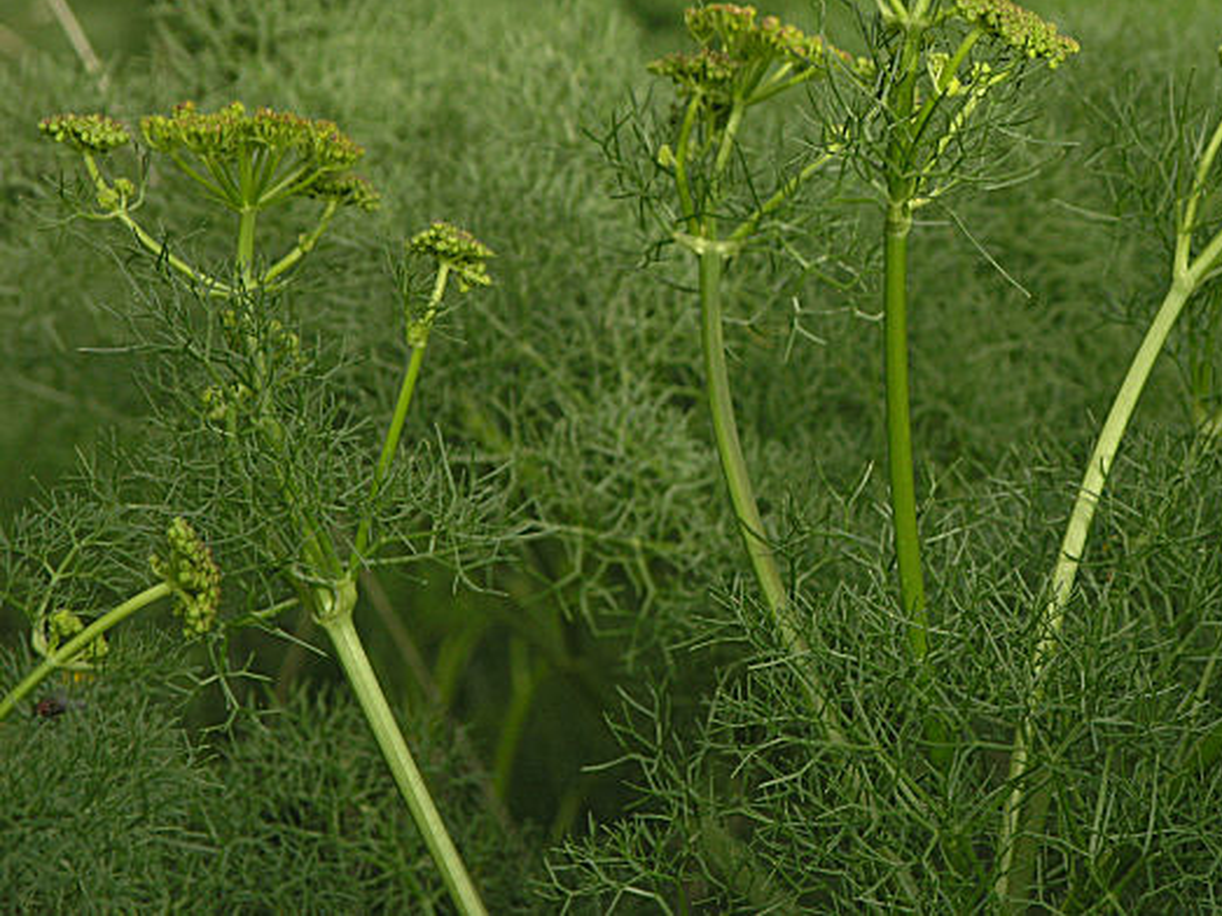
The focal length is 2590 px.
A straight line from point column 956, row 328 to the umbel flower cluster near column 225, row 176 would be forty-four centimetres long.
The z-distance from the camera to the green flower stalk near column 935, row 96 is seventy-two centimetres.
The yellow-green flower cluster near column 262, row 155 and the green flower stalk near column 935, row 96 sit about twenty-one centimetres from each other.
